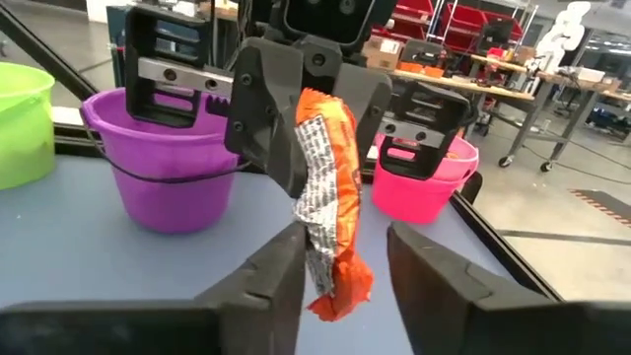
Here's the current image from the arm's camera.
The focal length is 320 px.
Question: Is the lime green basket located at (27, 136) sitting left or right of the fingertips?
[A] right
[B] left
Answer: [B] left

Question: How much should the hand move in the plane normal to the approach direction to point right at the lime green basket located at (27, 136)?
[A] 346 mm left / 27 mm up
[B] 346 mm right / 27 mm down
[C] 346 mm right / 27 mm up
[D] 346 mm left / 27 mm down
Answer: [D] 346 mm left / 27 mm down

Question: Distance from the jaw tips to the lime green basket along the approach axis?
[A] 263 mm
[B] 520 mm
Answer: [A] 263 mm

